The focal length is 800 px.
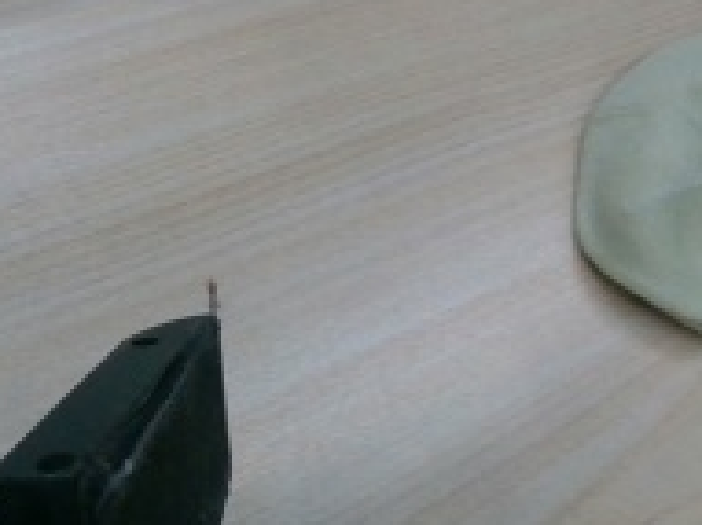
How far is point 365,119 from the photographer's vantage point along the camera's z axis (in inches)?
6.50

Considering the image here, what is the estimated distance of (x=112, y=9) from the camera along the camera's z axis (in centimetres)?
17.3

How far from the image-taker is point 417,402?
0.13m

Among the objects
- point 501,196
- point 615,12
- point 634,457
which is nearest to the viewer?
point 634,457

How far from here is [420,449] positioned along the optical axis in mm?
128

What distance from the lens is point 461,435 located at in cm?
13.0

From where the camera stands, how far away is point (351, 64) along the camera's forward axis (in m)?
0.17

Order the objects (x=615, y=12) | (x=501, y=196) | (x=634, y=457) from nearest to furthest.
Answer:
1. (x=634, y=457)
2. (x=501, y=196)
3. (x=615, y=12)

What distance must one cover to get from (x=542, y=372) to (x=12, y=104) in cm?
10.9

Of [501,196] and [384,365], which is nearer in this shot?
[384,365]

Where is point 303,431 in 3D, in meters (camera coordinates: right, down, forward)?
(-0.007, 0.027, 0.127)

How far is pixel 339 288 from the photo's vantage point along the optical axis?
0.468ft

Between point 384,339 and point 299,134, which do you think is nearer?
point 384,339

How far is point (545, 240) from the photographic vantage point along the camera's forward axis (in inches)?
6.06

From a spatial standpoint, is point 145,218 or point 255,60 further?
point 255,60

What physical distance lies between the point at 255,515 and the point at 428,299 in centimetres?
4.9

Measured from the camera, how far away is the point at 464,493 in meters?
0.12

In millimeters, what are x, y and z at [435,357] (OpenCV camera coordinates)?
(15, 17, 137)

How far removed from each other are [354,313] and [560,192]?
0.05 m

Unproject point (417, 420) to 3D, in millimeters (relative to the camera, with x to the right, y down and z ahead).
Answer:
(11, 26, 130)

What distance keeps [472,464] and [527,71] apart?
0.09 metres

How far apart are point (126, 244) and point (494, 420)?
0.229 feet

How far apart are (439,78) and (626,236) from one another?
2.09 inches
